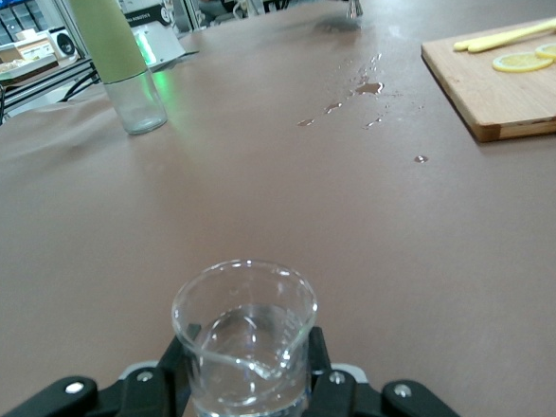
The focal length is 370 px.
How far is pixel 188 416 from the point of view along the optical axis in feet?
0.581

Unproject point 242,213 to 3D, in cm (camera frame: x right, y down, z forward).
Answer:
(-3.1, 0.5, 32.1)

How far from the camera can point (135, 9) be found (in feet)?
3.208

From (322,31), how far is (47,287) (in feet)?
2.893

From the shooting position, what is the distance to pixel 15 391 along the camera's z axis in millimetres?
214

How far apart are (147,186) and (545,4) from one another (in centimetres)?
76.6

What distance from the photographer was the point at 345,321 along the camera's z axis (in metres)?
0.204

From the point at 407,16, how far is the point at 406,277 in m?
0.836

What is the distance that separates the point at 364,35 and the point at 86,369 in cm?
81.1

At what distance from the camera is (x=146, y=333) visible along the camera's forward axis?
0.230 meters

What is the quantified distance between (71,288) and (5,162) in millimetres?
467

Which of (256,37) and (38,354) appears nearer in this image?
(38,354)

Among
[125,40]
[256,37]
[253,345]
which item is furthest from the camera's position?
[256,37]

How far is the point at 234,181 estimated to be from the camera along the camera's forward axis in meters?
0.374

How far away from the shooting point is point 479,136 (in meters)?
0.328

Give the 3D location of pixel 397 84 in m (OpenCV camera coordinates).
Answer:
(0.162, -0.168, 0.498)

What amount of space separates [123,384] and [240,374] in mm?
52

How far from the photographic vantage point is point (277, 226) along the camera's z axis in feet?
0.966

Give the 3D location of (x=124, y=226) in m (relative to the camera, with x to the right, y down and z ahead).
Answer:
(-0.146, 0.018, 0.348)

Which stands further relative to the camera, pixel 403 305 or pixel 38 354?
pixel 38 354

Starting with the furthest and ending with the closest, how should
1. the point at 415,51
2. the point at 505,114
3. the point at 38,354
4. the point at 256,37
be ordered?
the point at 256,37 → the point at 415,51 → the point at 505,114 → the point at 38,354

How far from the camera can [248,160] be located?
407 mm
